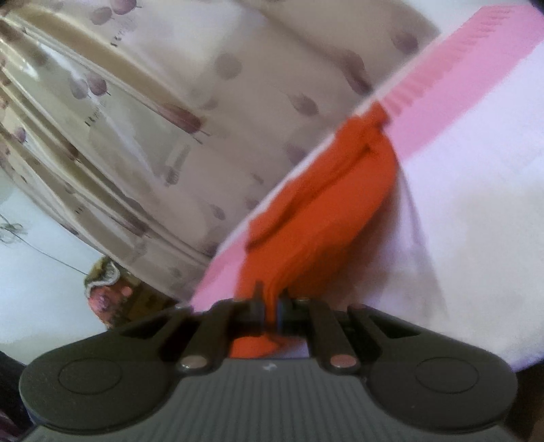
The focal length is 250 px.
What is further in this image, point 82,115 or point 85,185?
point 85,185

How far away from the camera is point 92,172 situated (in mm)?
895

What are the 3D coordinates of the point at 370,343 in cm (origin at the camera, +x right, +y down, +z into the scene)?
(2.8, 3.4, 6.6)

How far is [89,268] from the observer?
1.36m

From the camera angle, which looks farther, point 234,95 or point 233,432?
point 234,95

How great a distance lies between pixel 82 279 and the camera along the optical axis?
52.27 inches

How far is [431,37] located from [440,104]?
393 mm

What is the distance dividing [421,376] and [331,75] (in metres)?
0.68

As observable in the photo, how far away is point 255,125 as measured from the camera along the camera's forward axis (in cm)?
70.9

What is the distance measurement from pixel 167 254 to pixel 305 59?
1.03 meters

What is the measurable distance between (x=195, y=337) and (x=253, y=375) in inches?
0.90

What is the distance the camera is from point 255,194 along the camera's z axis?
2.870 feet

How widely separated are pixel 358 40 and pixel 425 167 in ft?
1.53

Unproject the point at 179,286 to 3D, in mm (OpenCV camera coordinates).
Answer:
(-511, 305, 1256)

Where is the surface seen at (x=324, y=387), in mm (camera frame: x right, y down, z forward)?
(11, 35, 48)

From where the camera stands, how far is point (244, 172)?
828mm

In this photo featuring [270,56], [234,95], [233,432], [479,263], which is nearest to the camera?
[233,432]

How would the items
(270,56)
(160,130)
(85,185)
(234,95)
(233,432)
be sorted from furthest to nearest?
(85,185) → (160,130) → (234,95) → (270,56) → (233,432)

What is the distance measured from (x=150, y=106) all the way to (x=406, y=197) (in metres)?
0.75

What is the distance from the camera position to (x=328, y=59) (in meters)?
0.53

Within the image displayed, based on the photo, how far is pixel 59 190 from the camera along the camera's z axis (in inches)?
40.67

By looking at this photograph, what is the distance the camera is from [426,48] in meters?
0.42
